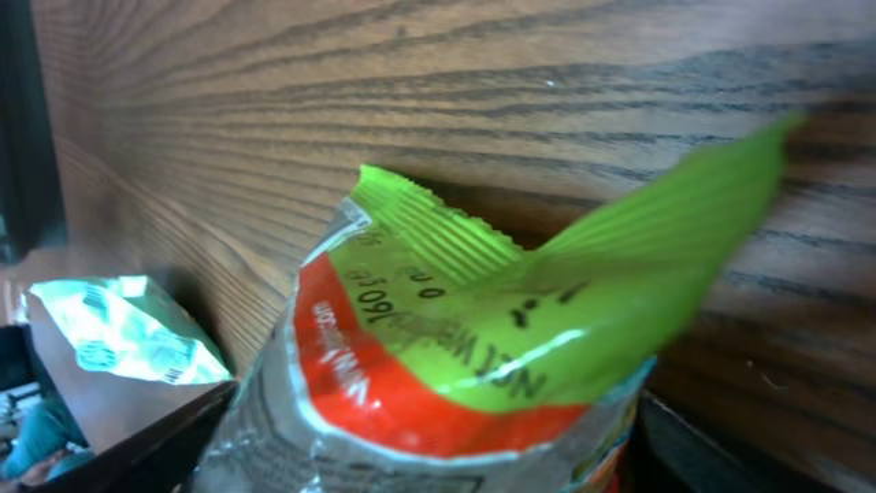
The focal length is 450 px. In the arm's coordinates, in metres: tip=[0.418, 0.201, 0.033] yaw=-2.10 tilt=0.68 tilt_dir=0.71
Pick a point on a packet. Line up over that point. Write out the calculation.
Packet: at (134, 336)
Spot straight below the gripper: (523, 342)
Offset right in the image ≈ -0.204 m
Offset up in the image ≈ -0.044 m
Image right, in the arm's axes = (cos(yaw), sin(yaw)) = (cos(-2.10), sin(-2.10)) = (-0.505, -0.863)
Image up, in the arm's axes = (-sin(yaw), cos(yaw)) = (0.863, -0.505)
Move = offset right × image right + offset up × image up = -0.204 × (-0.505, -0.863) + (-0.044) × (0.863, -0.505) = (0.065, 0.198) m
New position = tip + move = (0.418, 0.201) + (0.065, 0.198) = (0.483, 0.399) m
Length of the move = √(0.065² + 0.198²) = 0.208 m
Lined up before the move (within 0.02 m)? 0.208 ≥ 0.02, so no
